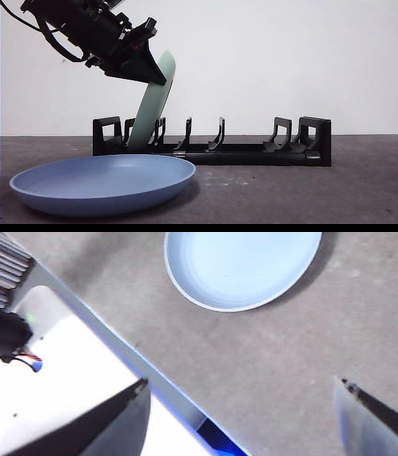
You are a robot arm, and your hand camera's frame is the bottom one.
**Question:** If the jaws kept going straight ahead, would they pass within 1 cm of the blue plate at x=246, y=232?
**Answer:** no

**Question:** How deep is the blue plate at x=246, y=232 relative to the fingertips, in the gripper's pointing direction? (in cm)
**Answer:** The forward offset of the blue plate at x=246, y=232 from the gripper's fingertips along the gripper's axis is 39 cm.

